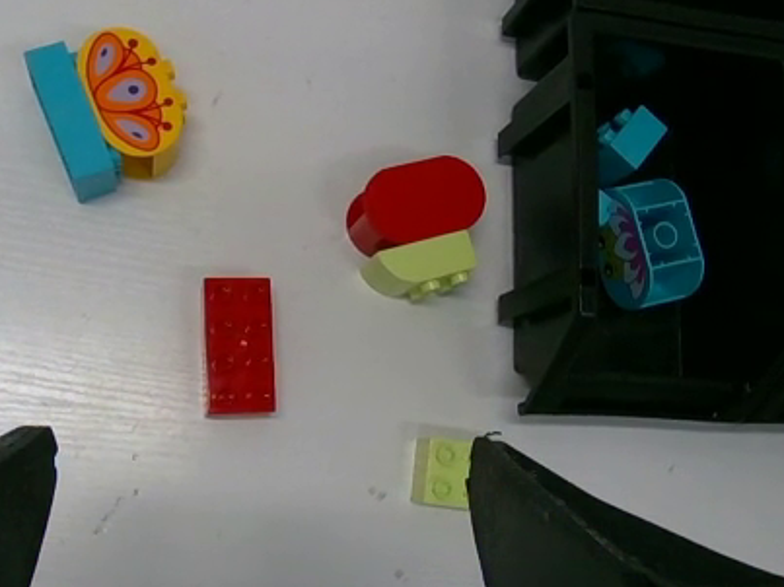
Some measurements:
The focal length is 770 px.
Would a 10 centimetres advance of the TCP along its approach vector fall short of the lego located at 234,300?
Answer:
yep
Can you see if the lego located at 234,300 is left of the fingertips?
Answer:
yep
